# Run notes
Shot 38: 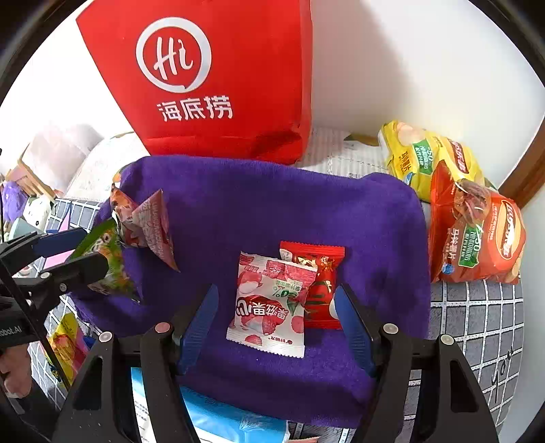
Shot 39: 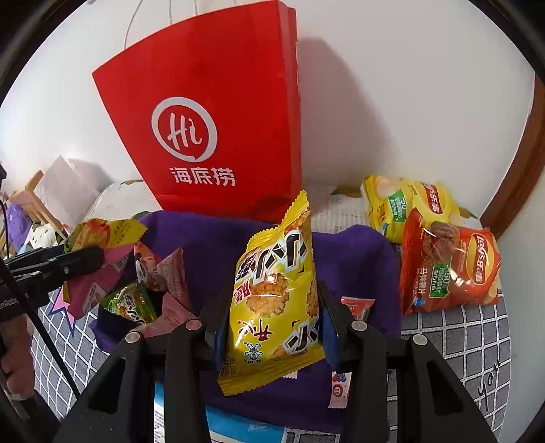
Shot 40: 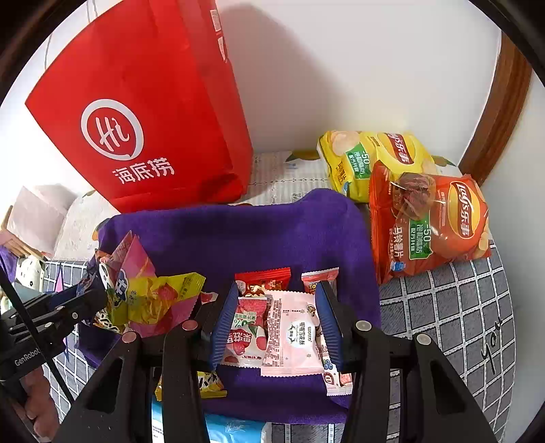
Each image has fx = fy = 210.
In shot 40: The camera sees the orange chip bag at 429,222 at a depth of 17.0 centimetres.
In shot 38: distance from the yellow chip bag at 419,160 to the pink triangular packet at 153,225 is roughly 27.0 centimetres
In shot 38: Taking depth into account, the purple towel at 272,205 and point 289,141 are 6.8 centimetres apart.
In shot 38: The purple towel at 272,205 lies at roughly 20.8 centimetres from the camera.
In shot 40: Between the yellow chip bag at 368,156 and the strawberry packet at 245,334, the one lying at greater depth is the yellow chip bag.
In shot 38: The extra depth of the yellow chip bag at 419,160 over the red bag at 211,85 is 3.1 centimetres.
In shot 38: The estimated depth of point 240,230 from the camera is 20.2 centimetres.
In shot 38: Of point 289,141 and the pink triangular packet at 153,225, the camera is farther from point 289,141.
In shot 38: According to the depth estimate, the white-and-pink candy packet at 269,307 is 14.4 centimetres from the camera.
